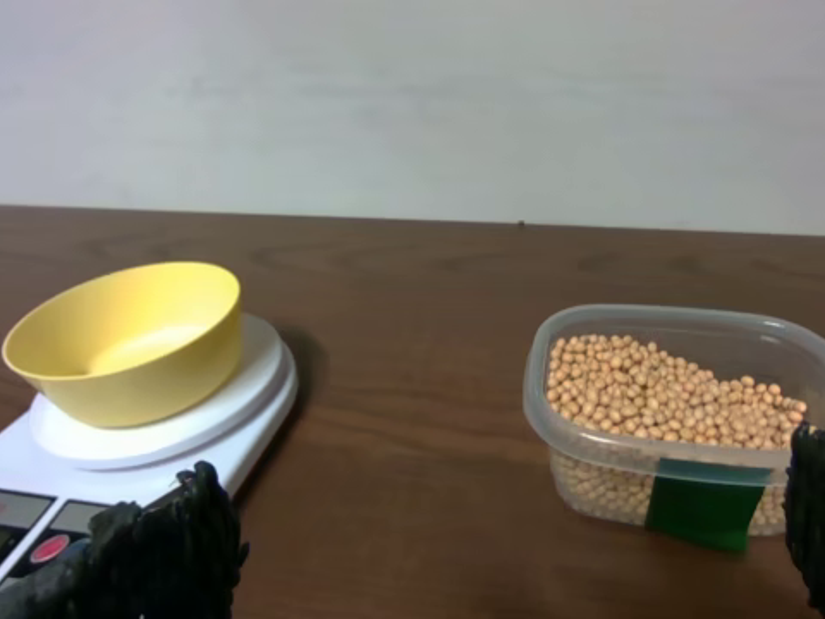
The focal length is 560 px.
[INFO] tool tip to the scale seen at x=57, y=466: 31 cm
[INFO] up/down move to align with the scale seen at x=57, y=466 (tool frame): down by 13 cm
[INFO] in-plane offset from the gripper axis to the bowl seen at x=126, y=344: left by 23 cm; down by 10 cm
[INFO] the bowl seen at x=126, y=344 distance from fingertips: 35 cm
